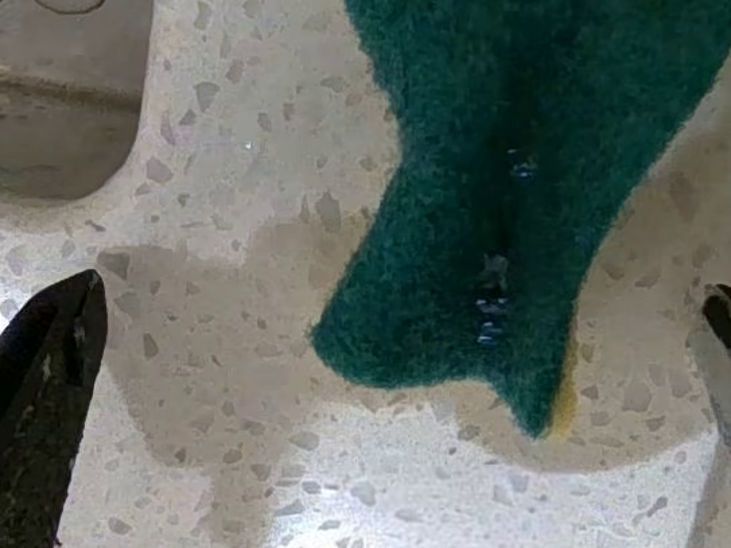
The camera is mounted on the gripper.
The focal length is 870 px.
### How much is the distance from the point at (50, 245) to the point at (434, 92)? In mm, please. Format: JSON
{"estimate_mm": 62}

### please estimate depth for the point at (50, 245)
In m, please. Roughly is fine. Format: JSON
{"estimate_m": 0.13}

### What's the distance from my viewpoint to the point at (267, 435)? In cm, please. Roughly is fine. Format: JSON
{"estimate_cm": 14}

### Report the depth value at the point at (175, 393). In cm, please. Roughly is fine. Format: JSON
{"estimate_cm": 14}

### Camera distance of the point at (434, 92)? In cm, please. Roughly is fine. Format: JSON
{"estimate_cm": 12}

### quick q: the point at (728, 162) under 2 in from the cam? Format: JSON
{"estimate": false}

